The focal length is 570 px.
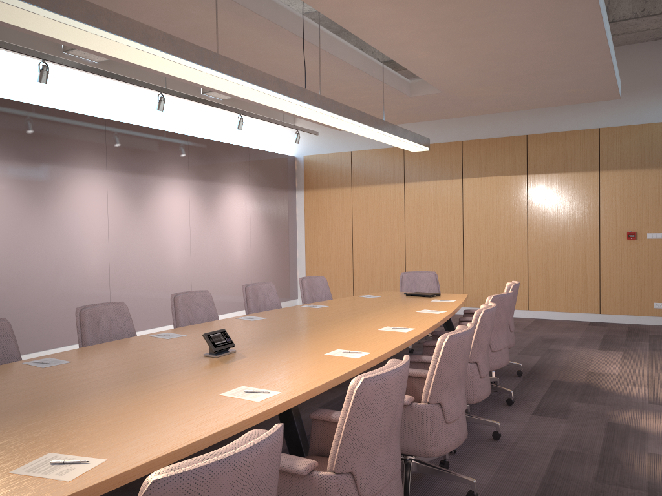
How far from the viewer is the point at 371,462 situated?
7.13 ft

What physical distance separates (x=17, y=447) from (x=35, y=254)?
5.34 metres

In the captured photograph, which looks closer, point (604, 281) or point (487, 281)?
point (604, 281)

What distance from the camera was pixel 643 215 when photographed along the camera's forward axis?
8679 millimetres

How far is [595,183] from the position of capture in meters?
8.99

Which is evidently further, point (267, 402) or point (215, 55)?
point (215, 55)

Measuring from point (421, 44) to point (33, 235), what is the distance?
4.89m

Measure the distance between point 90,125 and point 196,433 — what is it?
20.8 feet

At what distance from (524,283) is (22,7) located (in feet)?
28.4

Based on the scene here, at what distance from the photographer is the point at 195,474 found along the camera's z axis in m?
1.29

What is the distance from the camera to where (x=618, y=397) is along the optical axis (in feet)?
16.4

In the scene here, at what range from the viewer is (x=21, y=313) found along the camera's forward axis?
6.58m

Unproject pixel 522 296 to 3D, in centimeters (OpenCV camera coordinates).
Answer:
(319, 81, 958)

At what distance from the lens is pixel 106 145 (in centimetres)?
762

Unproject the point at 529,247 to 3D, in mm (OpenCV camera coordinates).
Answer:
(3294, -5, 9500)

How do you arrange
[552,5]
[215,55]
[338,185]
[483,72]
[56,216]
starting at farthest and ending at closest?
[338,185]
[56,216]
[483,72]
[552,5]
[215,55]

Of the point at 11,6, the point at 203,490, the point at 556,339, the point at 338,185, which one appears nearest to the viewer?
the point at 203,490

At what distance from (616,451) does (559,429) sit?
479 mm

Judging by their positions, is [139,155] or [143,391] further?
[139,155]

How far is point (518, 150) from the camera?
9536mm

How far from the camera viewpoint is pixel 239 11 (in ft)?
13.6

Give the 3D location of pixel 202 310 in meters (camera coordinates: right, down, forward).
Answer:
(-1.19, 0.58, 5.32)

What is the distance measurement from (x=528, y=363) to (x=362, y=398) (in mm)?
4771
